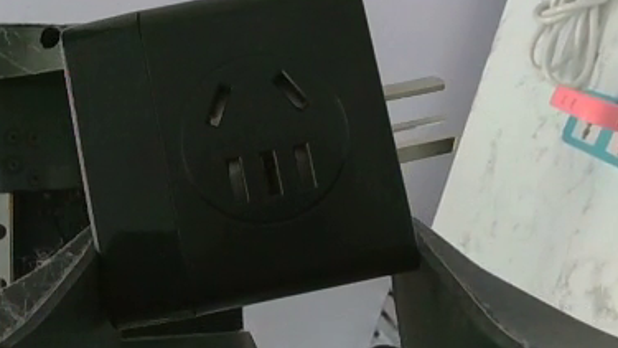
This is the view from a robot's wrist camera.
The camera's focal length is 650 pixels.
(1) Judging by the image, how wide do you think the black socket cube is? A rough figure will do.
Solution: 6 cm
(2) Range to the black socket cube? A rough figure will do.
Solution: 12 cm
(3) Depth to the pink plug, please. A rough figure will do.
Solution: 44 cm
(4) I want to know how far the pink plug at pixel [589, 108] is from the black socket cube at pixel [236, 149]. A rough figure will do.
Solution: 39 cm
